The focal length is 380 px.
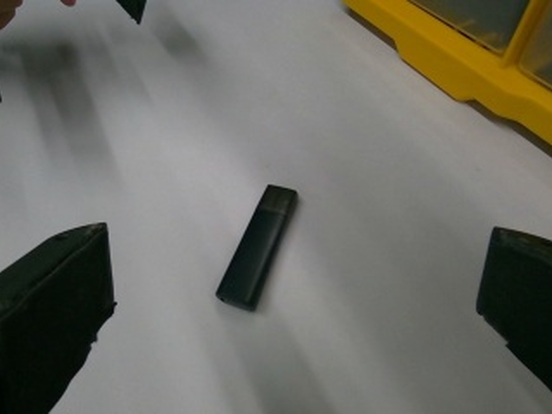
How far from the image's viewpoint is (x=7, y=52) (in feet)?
0.958

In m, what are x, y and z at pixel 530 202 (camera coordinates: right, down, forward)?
(0.117, -0.002, 0.178)

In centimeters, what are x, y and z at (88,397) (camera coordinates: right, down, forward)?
(-7.5, 7.7, 14.6)

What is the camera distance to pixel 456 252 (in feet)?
0.548

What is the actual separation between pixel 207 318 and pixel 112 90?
7.13 inches

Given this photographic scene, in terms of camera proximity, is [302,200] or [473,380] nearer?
[473,380]

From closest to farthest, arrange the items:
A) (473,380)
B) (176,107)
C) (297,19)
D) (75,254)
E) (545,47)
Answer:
1. (75,254)
2. (473,380)
3. (545,47)
4. (176,107)
5. (297,19)

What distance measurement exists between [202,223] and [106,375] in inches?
3.11

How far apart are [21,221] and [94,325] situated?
161mm

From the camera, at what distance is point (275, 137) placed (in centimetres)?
21.6

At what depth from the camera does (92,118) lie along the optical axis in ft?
0.790

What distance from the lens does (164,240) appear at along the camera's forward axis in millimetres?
184

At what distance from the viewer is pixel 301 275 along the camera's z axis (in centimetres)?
16.7

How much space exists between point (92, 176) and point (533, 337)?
21.3cm

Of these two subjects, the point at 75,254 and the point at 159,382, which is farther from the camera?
the point at 159,382

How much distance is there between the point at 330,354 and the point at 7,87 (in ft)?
0.952

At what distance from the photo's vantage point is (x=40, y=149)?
22.9cm

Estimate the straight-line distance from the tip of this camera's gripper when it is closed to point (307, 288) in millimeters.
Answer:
60

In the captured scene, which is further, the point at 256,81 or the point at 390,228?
the point at 256,81

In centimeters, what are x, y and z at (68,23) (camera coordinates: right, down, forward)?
(-17.9, -15.8, 31.1)

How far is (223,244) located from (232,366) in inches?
2.21

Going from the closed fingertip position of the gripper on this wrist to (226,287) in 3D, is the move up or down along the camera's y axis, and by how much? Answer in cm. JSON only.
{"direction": "down", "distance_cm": 2.7}

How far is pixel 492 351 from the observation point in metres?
0.144

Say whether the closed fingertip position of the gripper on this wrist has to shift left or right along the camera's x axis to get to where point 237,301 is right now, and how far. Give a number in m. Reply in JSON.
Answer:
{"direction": "left", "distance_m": 0.019}

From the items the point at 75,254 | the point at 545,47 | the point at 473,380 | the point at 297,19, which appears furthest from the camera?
the point at 297,19

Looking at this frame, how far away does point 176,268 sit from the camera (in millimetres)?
175

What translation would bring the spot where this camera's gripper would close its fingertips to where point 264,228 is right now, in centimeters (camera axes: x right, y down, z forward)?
(-0.8, 0.3, 6.0)
